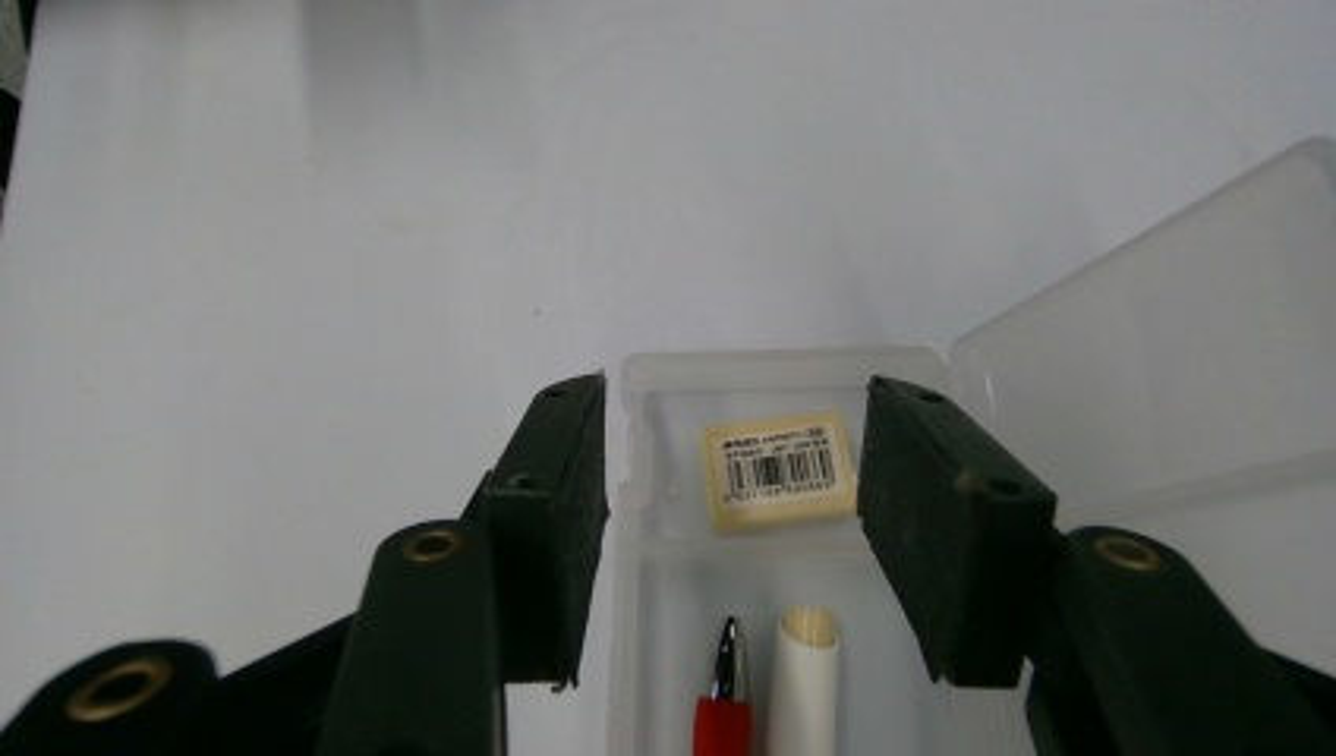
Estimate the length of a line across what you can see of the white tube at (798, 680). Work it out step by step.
Physical size: about 1.3 cm
Edges: (773, 679), (839, 683)
Size in pixels = sqrt((839 - 773)^2 + (683 - 679)^2) = 66 px
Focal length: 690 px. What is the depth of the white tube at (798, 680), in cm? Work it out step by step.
Depth = focal length * physical size / size in pixels = 690 * 1.3 / 66 = 13.6 cm
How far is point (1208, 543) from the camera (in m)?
0.095
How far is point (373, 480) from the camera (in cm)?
17.1
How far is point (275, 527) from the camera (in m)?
0.169
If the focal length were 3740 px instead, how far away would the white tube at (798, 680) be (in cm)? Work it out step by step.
Depth = focal length * physical size / size in pixels = 3740 * 1.3 / 66 = 73.7 cm
